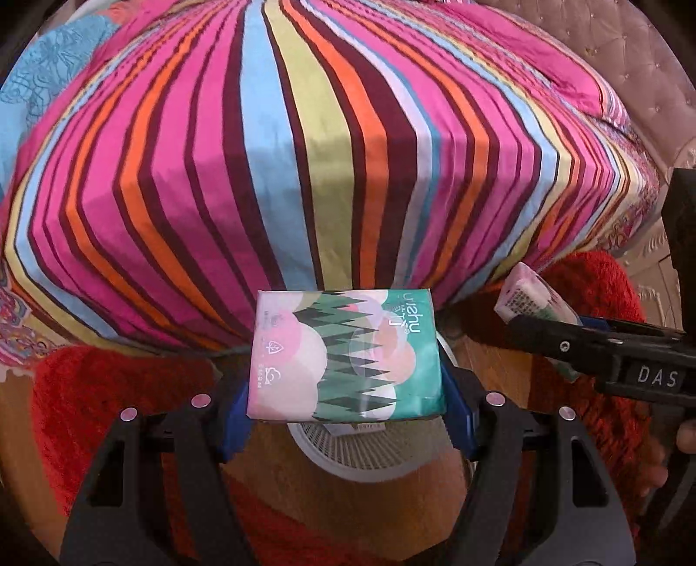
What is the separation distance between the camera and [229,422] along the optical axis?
66 millimetres

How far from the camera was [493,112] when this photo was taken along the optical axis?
0.185 m

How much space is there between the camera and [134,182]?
0.132 meters

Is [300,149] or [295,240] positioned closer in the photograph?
[300,149]

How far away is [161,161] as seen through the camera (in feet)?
0.438

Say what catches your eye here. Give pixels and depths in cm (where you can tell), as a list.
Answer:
- white mesh bin (370,449)
- striped cover (305,153): 15.8 cm
- wooden floor (492,370): 59.9 cm
- tufted headboard (631,65)

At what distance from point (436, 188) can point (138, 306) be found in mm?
320

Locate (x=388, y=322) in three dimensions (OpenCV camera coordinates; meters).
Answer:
(0.014, 0.013, 0.094)

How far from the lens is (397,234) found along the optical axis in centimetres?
24.4

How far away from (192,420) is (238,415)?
1.7 centimetres

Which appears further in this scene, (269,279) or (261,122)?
(269,279)

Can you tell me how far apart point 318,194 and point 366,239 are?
7.3 cm

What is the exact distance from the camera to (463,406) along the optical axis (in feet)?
0.230

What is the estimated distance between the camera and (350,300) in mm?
101

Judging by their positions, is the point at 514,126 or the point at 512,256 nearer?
the point at 514,126

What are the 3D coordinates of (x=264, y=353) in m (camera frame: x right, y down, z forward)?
(-0.029, 0.024, 0.089)

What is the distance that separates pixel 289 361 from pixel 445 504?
66.3cm

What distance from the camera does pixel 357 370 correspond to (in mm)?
84
